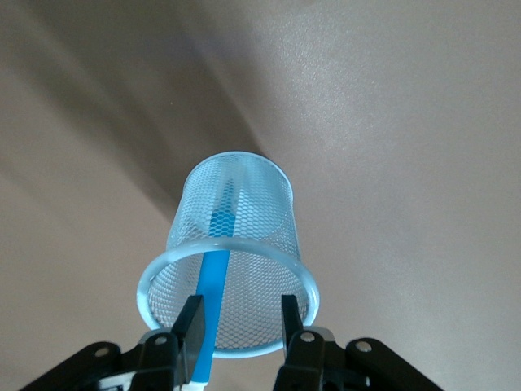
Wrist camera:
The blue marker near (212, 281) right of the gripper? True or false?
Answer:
false
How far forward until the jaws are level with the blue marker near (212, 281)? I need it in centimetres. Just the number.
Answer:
0.7
